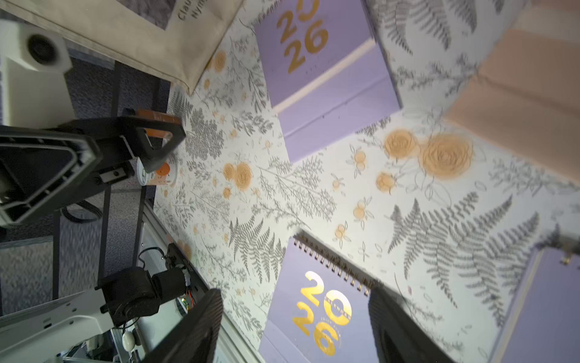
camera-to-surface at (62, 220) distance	518mm
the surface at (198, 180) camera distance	457mm
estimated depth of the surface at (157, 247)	543mm
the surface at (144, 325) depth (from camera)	671mm
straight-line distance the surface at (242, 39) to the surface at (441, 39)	308mm
